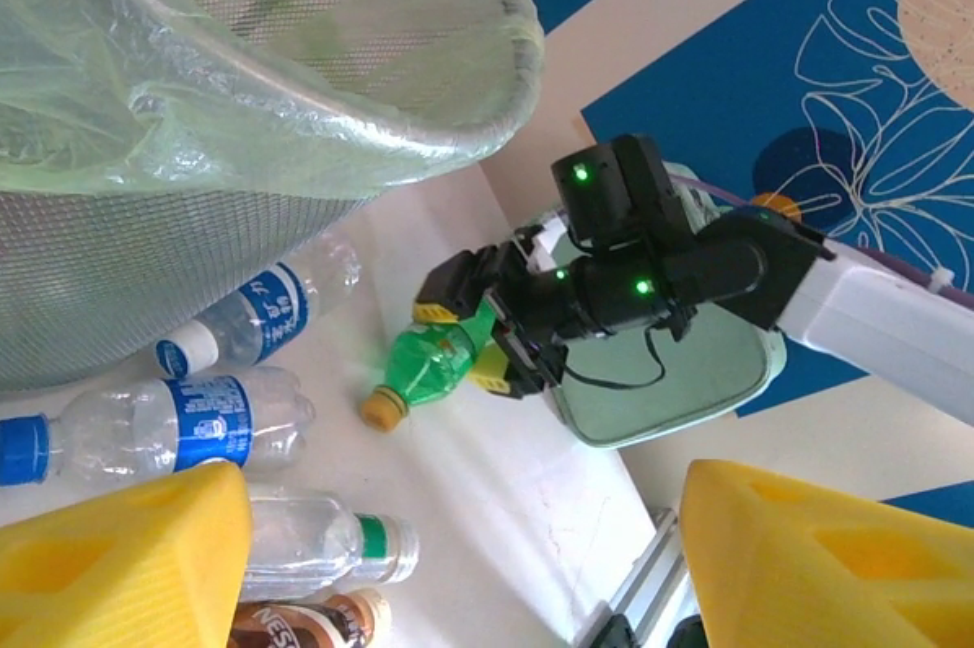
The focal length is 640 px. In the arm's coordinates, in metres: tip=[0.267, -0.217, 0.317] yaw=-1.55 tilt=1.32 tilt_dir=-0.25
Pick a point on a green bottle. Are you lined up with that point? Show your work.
Green bottle: pixel (437, 363)
Spot straight below the gripper: below the image
Error right in the image ≈ 0.213 m
Error up in the image ≈ 0.232 m
Image right, in the arm's axes = (cos(yaw), sin(yaw)) = (cos(-1.55), sin(-1.55)) = (0.021, -1.000)
Image up, in the arm's axes = (-sin(yaw), cos(yaw)) = (1.000, 0.021)
Move = error right · image right + error up · image up = 0.213 · (0.021, -1.000) + 0.232 · (1.000, 0.021) = (0.236, -0.208) m
New position = tip + move = (0.267, -0.217) + (0.236, -0.208) = (0.503, -0.425) m
Distance to move = √(0.236² + (-0.208)²) = 0.315 m
Lined up (within 0.02 m)? 0.315 ≥ 0.02, so no
